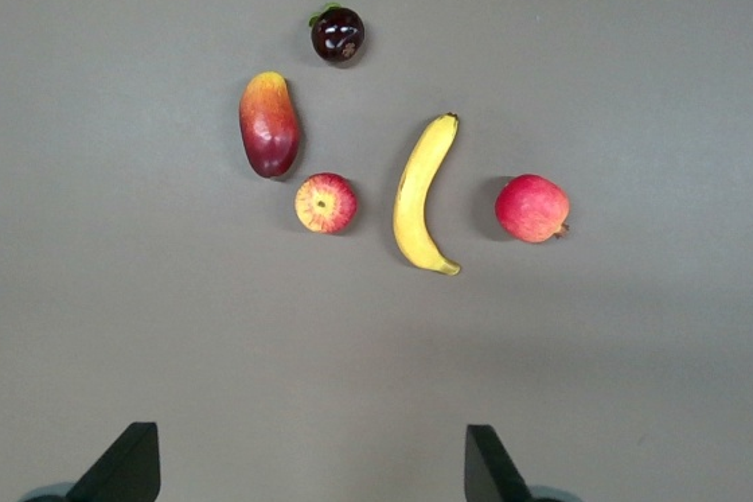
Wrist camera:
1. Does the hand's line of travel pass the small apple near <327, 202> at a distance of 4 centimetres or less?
no
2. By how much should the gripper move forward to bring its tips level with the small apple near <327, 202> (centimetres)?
Something like 43.4 centimetres.
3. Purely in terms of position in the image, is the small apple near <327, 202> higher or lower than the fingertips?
The small apple near <327, 202> is higher in the image.
